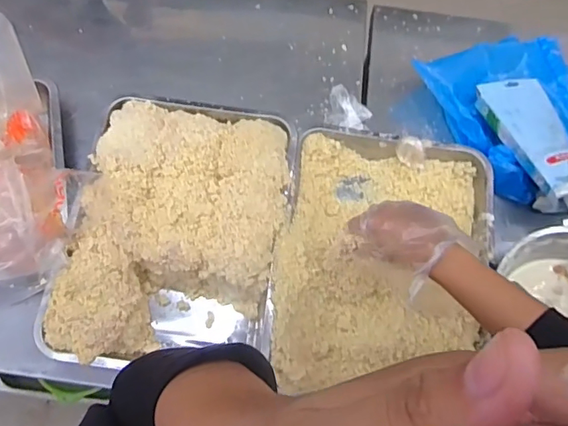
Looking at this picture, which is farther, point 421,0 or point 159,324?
point 421,0

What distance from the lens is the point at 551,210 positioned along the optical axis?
71.7 cm

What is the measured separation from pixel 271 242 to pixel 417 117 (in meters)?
0.336

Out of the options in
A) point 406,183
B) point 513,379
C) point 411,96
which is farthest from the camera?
point 411,96

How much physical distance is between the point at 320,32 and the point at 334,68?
0.079 m

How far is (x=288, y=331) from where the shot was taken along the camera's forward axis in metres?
0.621

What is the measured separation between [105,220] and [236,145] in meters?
0.199

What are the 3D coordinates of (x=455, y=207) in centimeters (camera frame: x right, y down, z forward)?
(24.2, -0.8, 73.4)

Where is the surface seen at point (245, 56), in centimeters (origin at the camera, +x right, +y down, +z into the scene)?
(-6.3, -25.8, 83.1)

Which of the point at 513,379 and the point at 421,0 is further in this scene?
the point at 421,0

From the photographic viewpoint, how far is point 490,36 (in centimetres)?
89.6

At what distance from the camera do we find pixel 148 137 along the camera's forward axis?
2.268 ft

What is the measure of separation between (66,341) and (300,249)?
1.008ft

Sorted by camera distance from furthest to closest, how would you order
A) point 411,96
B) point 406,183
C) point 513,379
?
point 411,96 > point 406,183 > point 513,379

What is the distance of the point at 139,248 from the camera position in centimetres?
63.5

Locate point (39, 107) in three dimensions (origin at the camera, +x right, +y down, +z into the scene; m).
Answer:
(-0.357, -0.154, 0.721)

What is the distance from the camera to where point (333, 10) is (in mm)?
880

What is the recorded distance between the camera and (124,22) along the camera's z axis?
87.5cm

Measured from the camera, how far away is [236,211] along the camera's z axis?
64.6 centimetres

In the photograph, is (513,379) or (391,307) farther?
(391,307)

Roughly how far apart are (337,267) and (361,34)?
1.422ft

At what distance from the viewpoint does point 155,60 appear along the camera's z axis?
82.5 cm

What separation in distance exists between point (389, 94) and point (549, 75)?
26.0 cm
